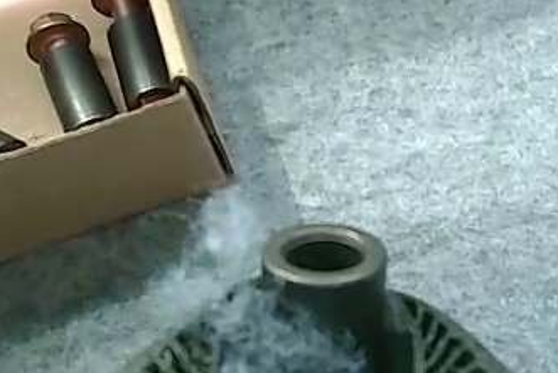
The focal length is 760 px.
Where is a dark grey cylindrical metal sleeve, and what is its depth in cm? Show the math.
Position in the image: (80, 93)
Edge pixels: (50, 93), (98, 73)
Size in pixels = √((98 − 50)² + (93 − 73)²) = 52 px
Physical size ≈ 1.6 cm
Depth = focal length × physical size / size in pixels = 760 × 1.6 / 52 = 23.4 cm
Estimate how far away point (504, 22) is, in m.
0.266
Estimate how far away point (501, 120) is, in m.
0.245
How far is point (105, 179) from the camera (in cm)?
21.4
